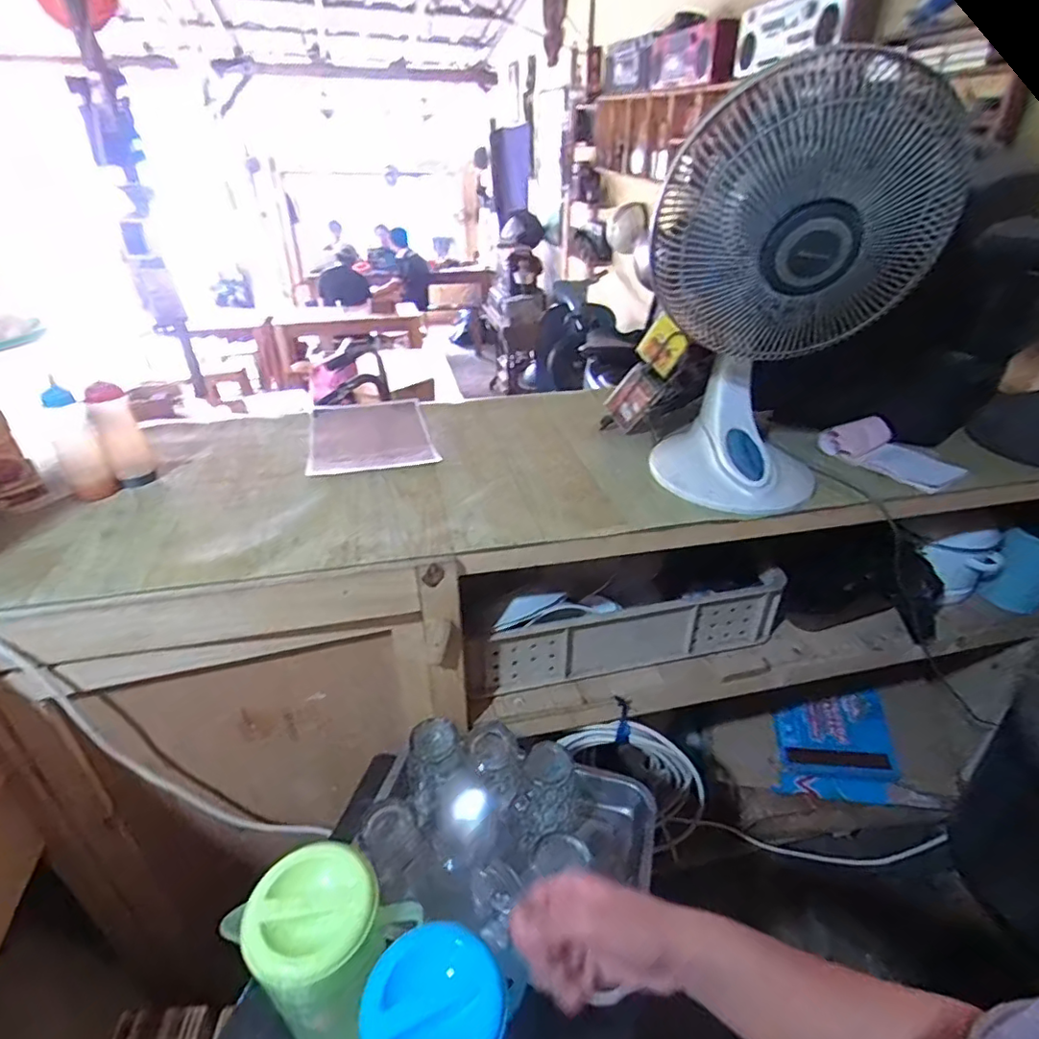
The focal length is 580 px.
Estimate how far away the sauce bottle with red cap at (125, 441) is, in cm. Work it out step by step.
Endpoints: (97, 382), (142, 485)
Physical size ≈ 17.5 cm
Apparent size = √((142 - 97)² + (485 - 382)²) = 112 px
Depth = focal length · physical size / apparent size = 580 · 17.5 / 112 = 90.6 cm
